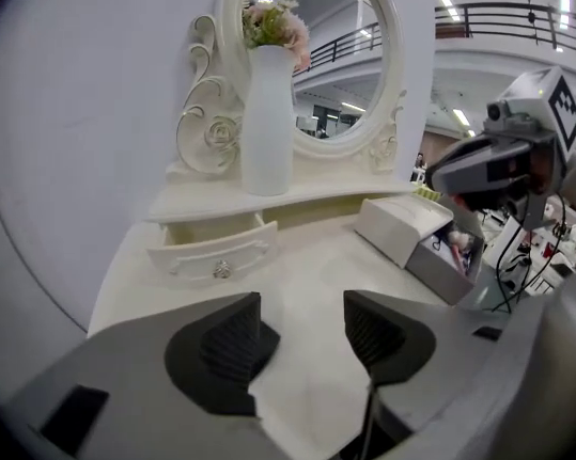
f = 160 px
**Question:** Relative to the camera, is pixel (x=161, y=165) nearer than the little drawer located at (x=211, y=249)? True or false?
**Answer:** false

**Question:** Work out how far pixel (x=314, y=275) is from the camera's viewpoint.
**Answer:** 0.248 m

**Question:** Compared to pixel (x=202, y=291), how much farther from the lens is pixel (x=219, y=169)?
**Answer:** 0.099 m

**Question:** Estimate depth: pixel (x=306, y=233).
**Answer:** 0.343 m

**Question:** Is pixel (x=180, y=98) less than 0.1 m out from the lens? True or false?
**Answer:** false

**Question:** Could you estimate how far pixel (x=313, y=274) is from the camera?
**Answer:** 0.250 m

